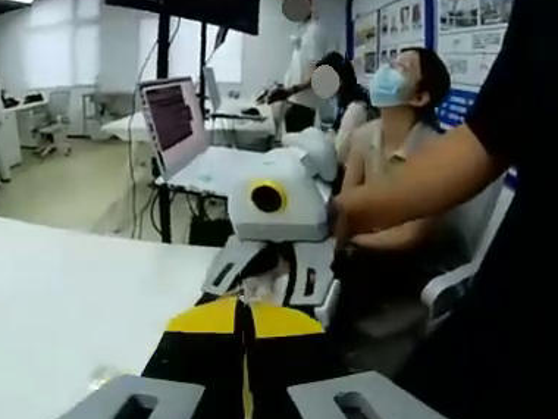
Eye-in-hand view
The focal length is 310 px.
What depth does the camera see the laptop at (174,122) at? It's about 77.8 centimeters away.
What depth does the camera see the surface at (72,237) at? It's about 63.7 centimeters away.
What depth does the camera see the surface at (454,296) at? It's about 80.5 centimeters away.
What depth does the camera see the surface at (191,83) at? It's about 92.0 centimeters away.
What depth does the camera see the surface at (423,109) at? It's about 80.0 centimeters away.
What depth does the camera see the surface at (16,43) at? It's about 344.4 centimeters away.
